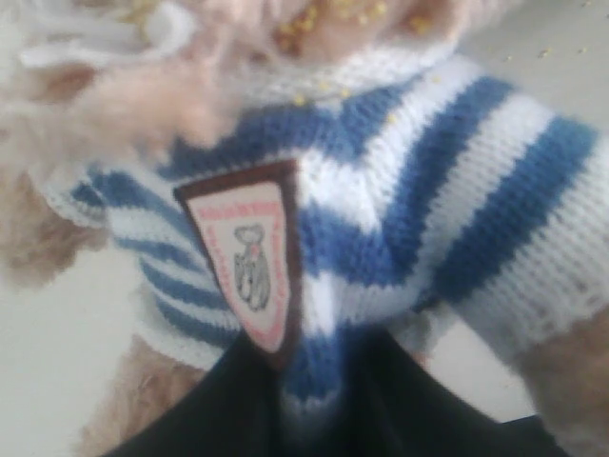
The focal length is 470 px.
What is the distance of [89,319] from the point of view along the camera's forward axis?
314 millimetres

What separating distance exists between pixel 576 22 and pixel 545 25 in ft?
0.05

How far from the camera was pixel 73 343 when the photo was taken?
32.3cm

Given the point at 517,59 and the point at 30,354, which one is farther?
the point at 30,354

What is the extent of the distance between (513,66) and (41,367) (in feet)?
1.17

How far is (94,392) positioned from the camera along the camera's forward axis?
33.8 cm

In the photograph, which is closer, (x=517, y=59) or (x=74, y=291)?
(x=517, y=59)

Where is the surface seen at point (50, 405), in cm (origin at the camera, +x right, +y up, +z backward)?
(-18.5, -14.5, -34.7)

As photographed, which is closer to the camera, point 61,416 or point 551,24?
point 551,24

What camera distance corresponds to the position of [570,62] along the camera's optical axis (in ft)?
0.77

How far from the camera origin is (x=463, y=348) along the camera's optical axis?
0.946ft

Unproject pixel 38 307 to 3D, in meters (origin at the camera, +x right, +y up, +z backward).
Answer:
(-0.177, -0.067, -0.317)

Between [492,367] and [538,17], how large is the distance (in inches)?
7.87

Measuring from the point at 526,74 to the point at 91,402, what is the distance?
0.35 m

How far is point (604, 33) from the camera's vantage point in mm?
230

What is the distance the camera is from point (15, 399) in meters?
0.35

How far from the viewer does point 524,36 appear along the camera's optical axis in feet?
0.77

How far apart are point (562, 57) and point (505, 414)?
216 mm

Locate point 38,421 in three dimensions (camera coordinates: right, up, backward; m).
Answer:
(-0.198, -0.160, -0.354)

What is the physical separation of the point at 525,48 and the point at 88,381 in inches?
13.62

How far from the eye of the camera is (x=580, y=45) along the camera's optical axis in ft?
0.76
